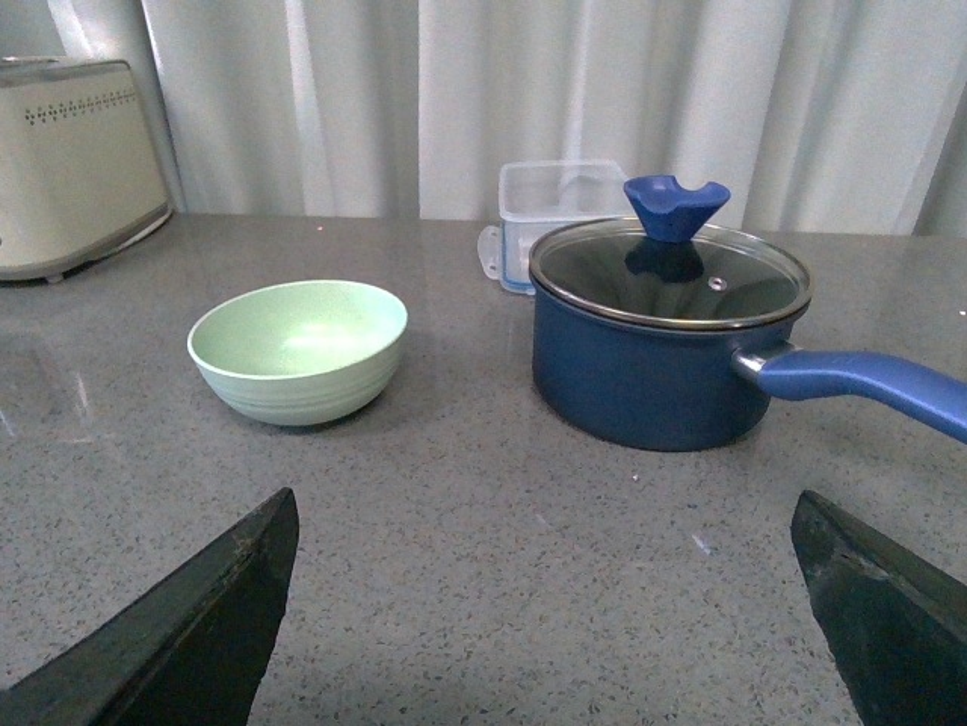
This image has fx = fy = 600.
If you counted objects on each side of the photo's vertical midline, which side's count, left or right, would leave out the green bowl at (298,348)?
Right
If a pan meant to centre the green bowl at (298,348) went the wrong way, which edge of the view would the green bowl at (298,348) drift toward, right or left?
Left
